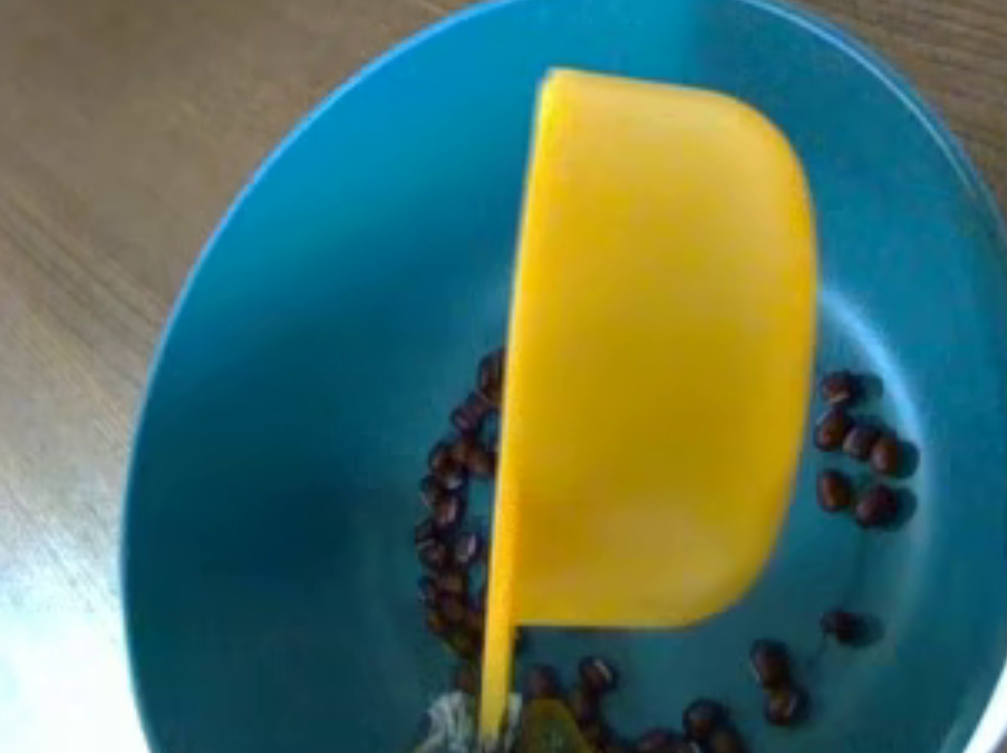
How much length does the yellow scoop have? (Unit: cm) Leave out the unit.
5.3
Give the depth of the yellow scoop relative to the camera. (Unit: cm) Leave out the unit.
9.9
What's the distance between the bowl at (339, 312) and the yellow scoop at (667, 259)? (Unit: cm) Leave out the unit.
15.6
